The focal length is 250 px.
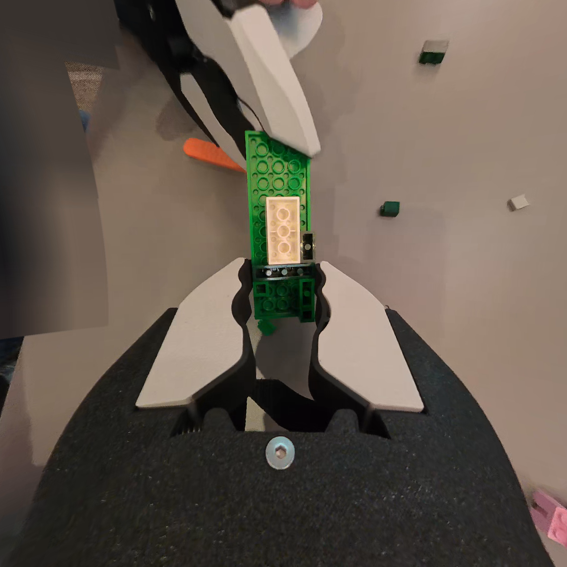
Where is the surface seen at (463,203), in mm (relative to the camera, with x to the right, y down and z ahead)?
(124, -56, 171)

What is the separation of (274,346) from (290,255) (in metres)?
0.080

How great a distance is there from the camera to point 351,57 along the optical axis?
7.90 inches

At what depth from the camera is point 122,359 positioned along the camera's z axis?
0.072m

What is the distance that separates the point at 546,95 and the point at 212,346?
0.272 meters

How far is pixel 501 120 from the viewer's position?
175 millimetres

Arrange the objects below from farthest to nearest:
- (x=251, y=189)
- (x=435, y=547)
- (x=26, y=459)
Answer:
(x=26, y=459), (x=251, y=189), (x=435, y=547)

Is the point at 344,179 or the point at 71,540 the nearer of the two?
the point at 71,540

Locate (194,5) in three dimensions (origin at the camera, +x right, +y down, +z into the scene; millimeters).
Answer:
(-36, -113, 100)

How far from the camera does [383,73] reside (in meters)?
0.194

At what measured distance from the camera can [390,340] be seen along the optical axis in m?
0.080

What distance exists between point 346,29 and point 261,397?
0.301 metres

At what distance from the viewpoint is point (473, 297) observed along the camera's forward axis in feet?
0.529

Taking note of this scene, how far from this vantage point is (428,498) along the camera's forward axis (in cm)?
4.4

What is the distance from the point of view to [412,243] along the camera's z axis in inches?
6.79

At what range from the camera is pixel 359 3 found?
0.679 ft

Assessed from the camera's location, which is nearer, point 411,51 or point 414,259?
point 414,259

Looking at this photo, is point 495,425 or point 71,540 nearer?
point 71,540

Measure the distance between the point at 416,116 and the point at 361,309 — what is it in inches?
7.00

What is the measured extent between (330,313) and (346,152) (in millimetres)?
152

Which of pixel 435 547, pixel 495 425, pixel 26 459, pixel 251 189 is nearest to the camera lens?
pixel 435 547

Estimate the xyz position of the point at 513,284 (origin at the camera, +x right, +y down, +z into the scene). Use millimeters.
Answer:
(147, 0, 159)

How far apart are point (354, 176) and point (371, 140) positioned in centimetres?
3.1
